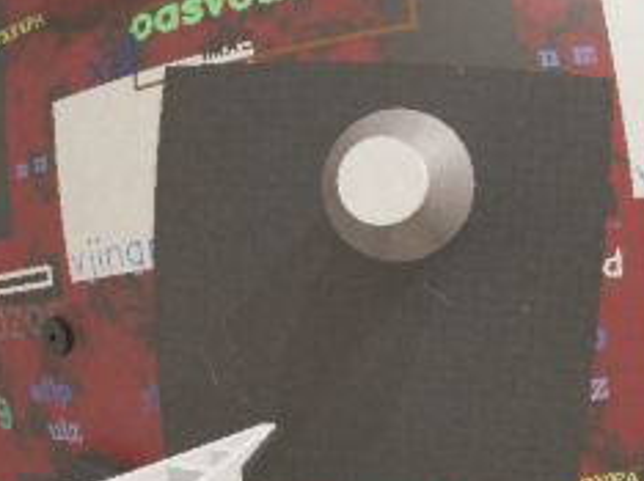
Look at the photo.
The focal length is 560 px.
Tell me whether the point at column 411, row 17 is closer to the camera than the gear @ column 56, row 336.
yes
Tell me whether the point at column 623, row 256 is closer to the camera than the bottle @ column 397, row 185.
no
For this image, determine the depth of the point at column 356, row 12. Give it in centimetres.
32.2 cm
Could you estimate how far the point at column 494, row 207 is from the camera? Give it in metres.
0.306 m
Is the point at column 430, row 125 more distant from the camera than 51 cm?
no
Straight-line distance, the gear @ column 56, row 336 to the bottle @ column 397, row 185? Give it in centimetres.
31.4 cm
